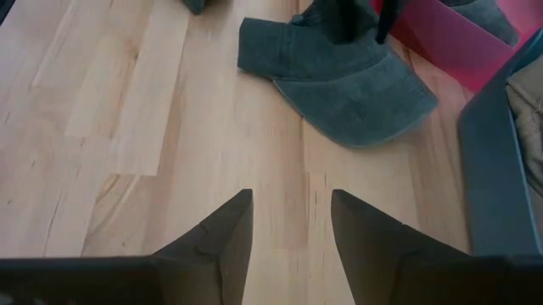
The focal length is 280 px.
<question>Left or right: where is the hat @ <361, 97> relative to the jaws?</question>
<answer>right</answer>
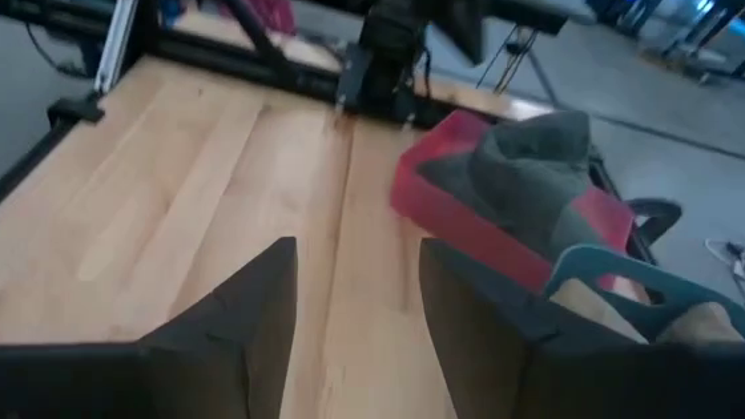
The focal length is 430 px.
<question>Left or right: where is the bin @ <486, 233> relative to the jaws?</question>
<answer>right</answer>
